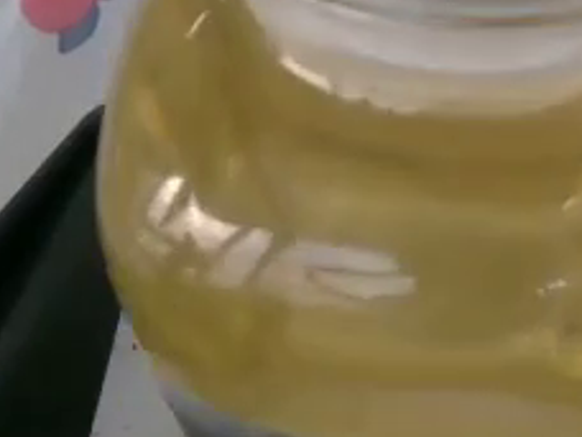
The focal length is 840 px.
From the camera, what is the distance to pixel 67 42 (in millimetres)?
213

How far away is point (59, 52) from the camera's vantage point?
0.697ft

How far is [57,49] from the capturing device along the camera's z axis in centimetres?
21.1

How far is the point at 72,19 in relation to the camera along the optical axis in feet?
0.693

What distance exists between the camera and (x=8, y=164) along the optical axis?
209 mm

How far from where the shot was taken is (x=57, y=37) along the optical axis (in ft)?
0.688
